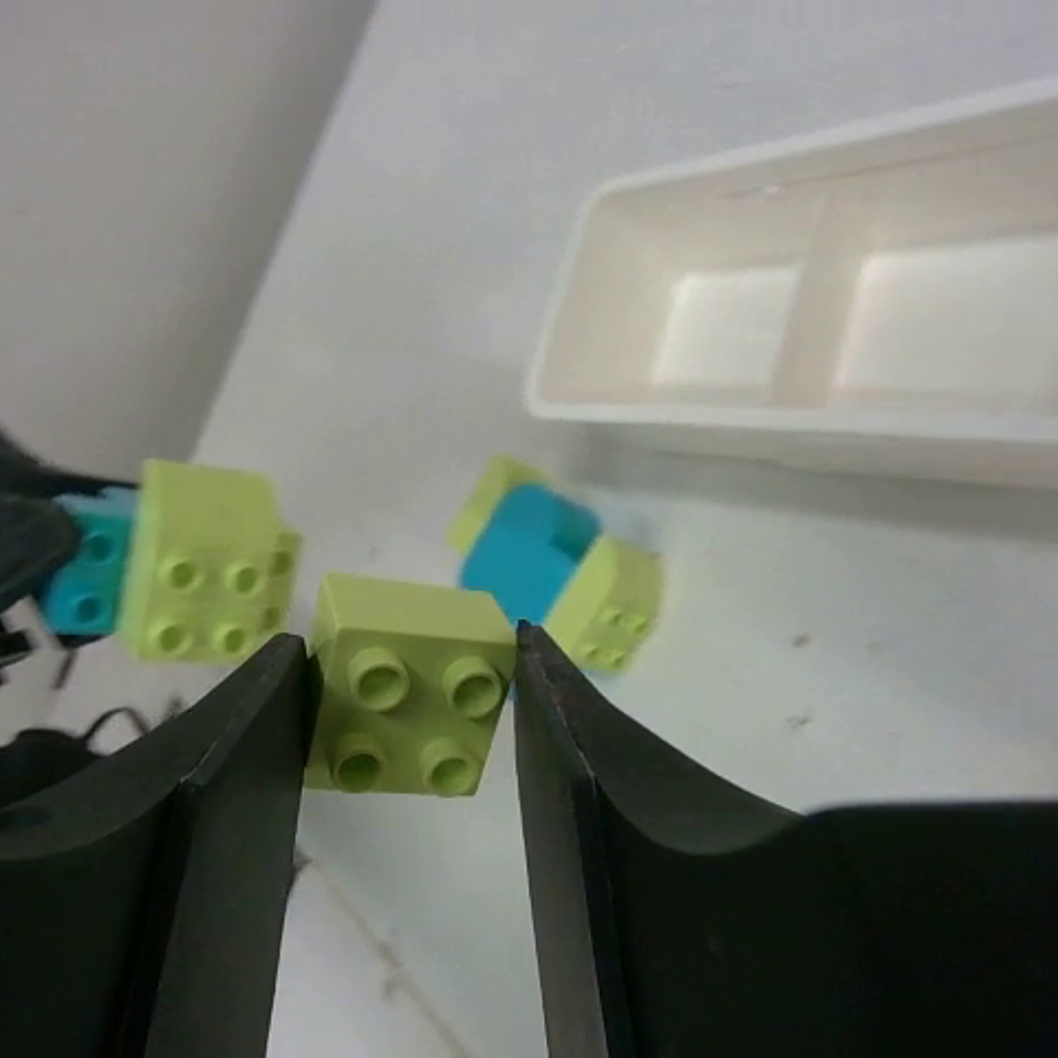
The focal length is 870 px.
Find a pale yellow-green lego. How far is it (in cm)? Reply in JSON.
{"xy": [602, 616], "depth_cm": 32.0}
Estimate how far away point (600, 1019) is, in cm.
6.9
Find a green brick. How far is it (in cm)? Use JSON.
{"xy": [417, 660], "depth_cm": 13.9}
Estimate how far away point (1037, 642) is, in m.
0.242
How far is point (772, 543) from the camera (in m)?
0.310
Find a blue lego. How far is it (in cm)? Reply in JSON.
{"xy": [82, 594], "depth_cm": 21.2}
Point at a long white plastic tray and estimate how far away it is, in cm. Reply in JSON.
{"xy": [895, 296], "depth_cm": 29.4}
